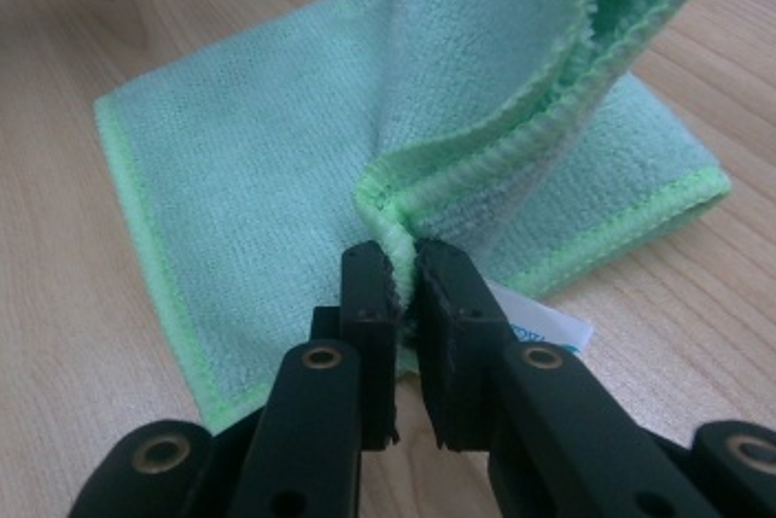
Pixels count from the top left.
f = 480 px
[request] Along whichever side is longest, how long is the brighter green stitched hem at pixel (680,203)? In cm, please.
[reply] approximately 4.9 cm
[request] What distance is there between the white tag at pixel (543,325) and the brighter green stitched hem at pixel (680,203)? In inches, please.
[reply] approximately 1.4 in
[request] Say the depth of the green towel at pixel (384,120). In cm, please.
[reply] approximately 11.1 cm
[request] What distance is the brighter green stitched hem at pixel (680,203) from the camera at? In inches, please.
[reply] approximately 3.7 in
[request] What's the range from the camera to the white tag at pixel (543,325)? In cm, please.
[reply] approximately 9.4 cm
